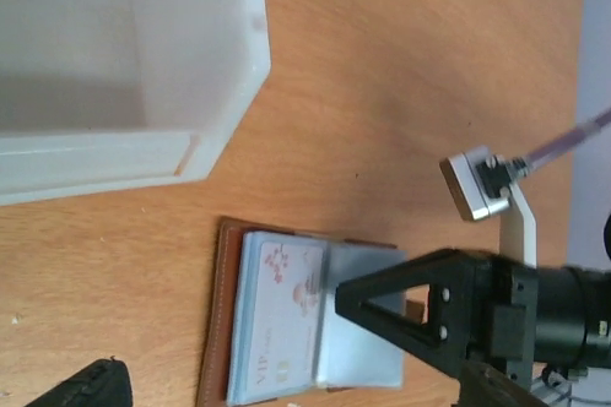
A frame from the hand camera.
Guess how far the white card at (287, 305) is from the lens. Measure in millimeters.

282

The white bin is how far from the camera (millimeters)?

196

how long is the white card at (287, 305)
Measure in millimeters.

87

